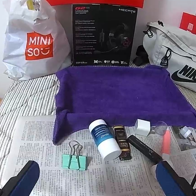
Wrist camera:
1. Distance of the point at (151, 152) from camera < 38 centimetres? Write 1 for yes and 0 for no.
1
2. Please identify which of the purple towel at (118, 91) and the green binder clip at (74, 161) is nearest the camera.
The green binder clip.
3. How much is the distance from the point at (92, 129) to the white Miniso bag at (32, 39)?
About 31.6 centimetres.
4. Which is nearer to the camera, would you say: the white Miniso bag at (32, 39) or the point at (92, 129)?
The point at (92, 129).
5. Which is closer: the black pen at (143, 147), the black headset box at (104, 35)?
The black pen.
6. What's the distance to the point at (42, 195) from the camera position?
About 17.3 centimetres.
